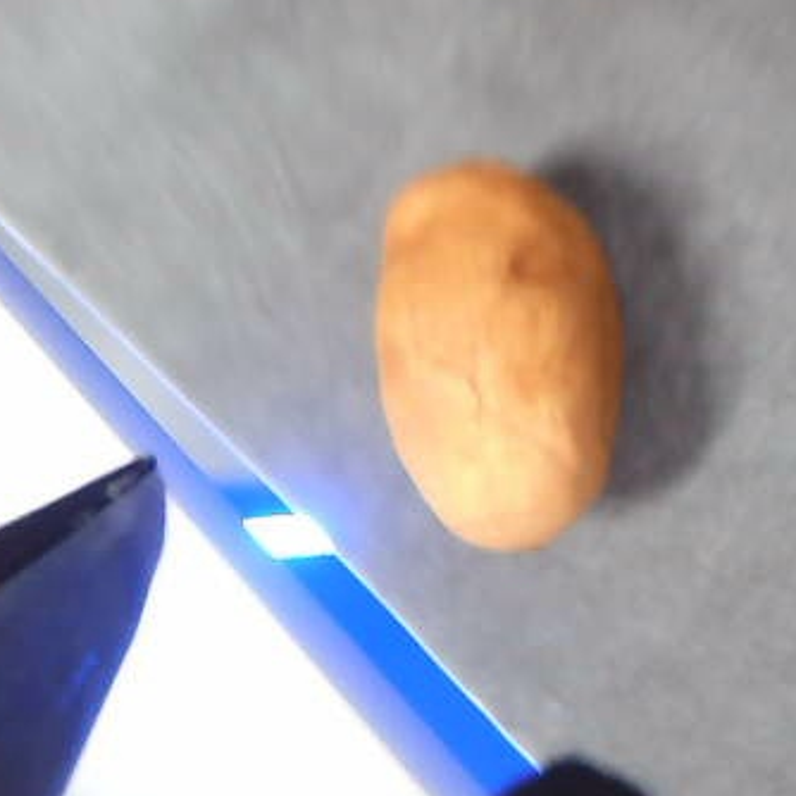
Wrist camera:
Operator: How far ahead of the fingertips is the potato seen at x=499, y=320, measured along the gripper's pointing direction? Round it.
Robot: 4 in along the approach axis.
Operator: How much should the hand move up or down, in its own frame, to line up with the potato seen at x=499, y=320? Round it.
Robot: Move 1 in down.
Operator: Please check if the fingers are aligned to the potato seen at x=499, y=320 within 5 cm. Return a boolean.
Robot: true
